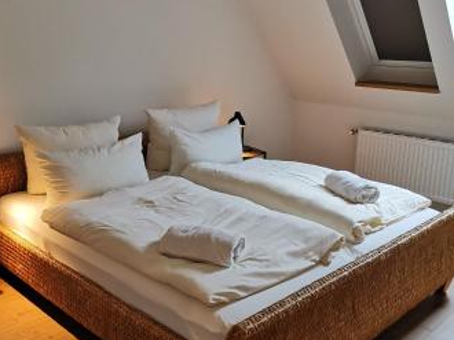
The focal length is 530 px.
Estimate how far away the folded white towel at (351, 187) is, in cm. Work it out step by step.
Endpoints: (325, 176), (377, 199)
Actual size ≈ 30.9 cm
Apparent size = sqrt((377 - 325)^2 + (199 - 176)^2) = 57 px
Distance from the camera = focal length * actual size / apparent size = 530 * 30.9 / 57 = 287.3 cm
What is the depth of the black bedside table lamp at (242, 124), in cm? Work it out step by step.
Endpoints: (228, 119), (244, 144)
Actual size ≈ 22.6 cm
Apparent size = sqrt((244 - 228)^2 + (144 - 119)^2) = 30 px
Distance from the camera = focal length * actual size / apparent size = 530 * 22.6 / 30 = 399.3 cm
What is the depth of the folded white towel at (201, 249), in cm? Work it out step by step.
Endpoints: (161, 236), (242, 251)
Actual size ≈ 33.1 cm
Apparent size = sqrt((242 - 161)^2 + (251 - 236)^2) = 82 px
Distance from the camera = focal length * actual size / apparent size = 530 * 33.1 / 82 = 213.9 cm
